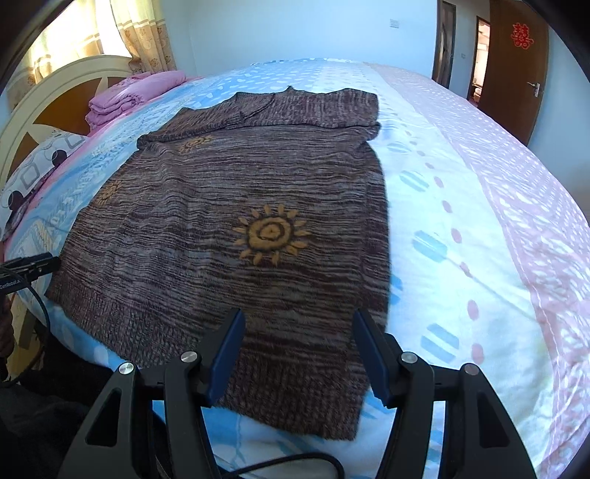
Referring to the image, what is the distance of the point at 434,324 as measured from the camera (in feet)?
0.408

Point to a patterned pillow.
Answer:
(33, 177)

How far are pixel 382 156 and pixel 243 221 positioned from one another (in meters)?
0.166

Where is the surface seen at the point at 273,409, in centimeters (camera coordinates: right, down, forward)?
(-1.4, 8.9, 10.8)

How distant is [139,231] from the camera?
17.9 cm

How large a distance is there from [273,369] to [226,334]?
0.159 feet

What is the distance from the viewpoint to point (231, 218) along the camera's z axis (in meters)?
0.177

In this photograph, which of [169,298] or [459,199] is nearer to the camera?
[169,298]

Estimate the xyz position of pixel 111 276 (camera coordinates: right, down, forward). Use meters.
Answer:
(-0.172, 0.021, 0.156)

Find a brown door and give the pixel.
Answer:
(516, 63)

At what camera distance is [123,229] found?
18.5 cm

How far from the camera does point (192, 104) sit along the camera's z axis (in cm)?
47.6

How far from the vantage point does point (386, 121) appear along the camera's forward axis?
0.292 metres

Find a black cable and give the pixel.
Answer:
(48, 325)

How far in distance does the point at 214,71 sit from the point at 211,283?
2624 mm

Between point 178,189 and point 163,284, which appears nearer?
point 163,284

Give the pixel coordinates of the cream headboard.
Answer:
[48, 96]

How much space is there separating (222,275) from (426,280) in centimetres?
14.3

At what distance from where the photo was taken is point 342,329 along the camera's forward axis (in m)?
0.128

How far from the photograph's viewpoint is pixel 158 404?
11.0cm

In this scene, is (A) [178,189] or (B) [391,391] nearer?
(B) [391,391]
